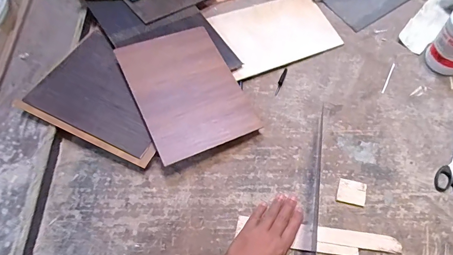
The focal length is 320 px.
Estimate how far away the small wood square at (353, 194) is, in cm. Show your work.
Edge pixels: (337, 189), (366, 195)
True span parallel to the image plane: about 5.0 cm
Apparent span = sqrt((366 - 337)^2 + (195 - 189)^2) = 30 px
Depth = focal length * true span / apparent span = 320 * 5.0 / 30 = 53.3 cm
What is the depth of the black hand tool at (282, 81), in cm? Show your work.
Edge pixels: (286, 67), (275, 95)
True span parallel to the image plane: about 5.8 cm
Apparent span = sqrt((286 - 275)^2 + (95 - 67)^2) = 30 px
Depth = focal length * true span / apparent span = 320 * 5.8 / 30 = 61.9 cm
